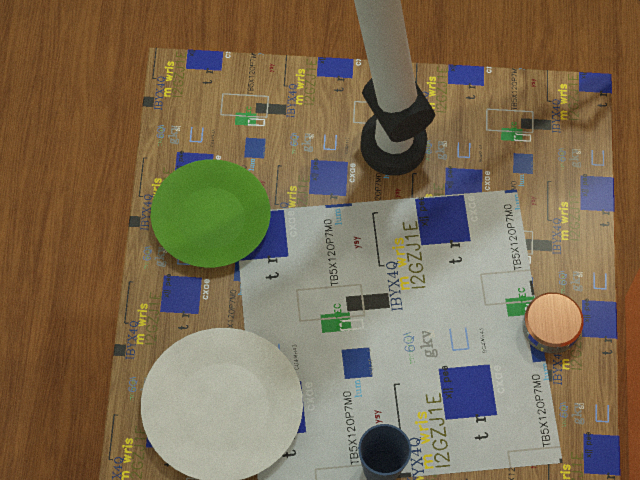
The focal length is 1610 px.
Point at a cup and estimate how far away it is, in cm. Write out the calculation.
Position in the image: (384, 452)
Edges: (358, 452), (410, 452)
Size in pixels = 410 − 358 = 52 px
True size ≈ 7.1 cm
Distance = focal length × true size / size in pixels = 1610 × 7.1 / 52 = 219.8 cm
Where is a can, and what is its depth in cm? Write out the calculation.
Position in the image: (552, 323)
Edges: (541, 350), (563, 295)
Size in pixels = √((563 − 541)² + (350 − 295)²) = 59 px
True size ≈ 8.7 cm
Distance = focal length × true size / size in pixels = 1610 × 8.7 / 59 = 237.4 cm
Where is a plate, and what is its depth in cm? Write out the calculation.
Position in the image: (221, 404)
Edges: (141, 404), (302, 404)
Size in pixels = 302 − 141 = 161 px
True size ≈ 22.7 cm
Distance = focal length × true size / size in pixels = 1610 × 22.7 / 161 = 227.0 cm
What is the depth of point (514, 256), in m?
2.389
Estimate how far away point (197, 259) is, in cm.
236.0
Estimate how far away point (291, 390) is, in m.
2.280
